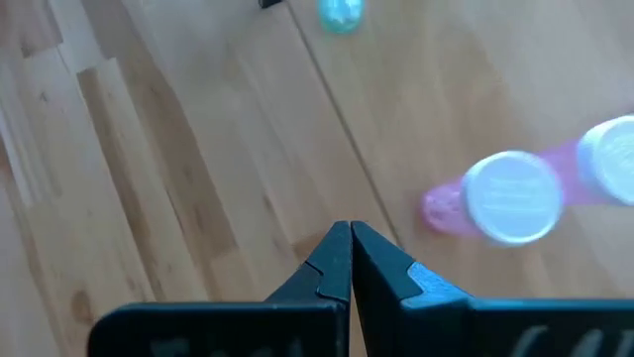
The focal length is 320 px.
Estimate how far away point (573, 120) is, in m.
0.16
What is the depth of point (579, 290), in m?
0.15
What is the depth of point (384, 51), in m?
0.16
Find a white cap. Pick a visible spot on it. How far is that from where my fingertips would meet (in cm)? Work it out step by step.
Where the fingertips would meet: at (354, 232), depth ≈ 10.9 cm
White cap: at (511, 184), depth ≈ 9.1 cm
Forward = object depth - fingertip depth = 9.1 - 10.9 = -1.8 cm
Right of the fingertips ≈ 4.3 cm
Down from the fingertips ≈ -1.7 cm
Distance = √(forward² + right² + down²) = √((-1.8)² + 4.3² + (-1.7)²) = 5.0 cm
